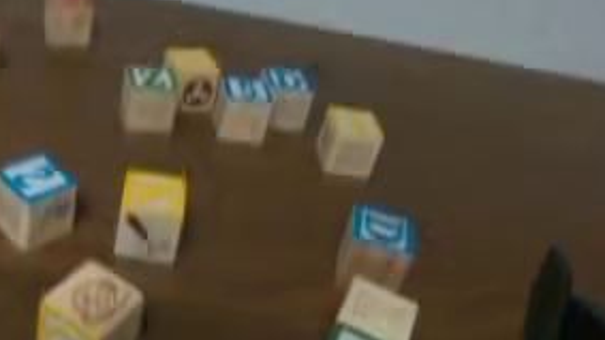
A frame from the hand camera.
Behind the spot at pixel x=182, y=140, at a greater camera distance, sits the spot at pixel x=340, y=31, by two hundred two millimetres.
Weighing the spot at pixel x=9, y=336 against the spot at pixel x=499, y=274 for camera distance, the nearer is the spot at pixel x=9, y=336.
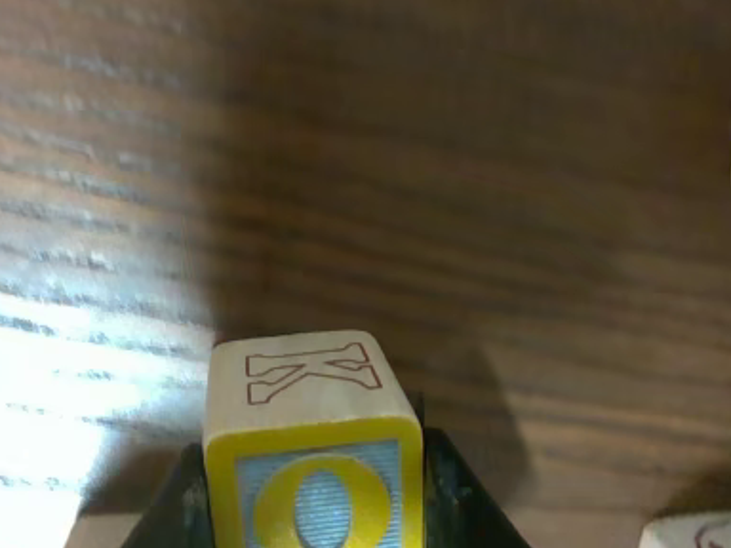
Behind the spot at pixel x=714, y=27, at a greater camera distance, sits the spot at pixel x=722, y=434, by twenty-seven millimetres.
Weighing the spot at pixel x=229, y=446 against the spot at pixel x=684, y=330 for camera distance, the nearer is the spot at pixel x=229, y=446.
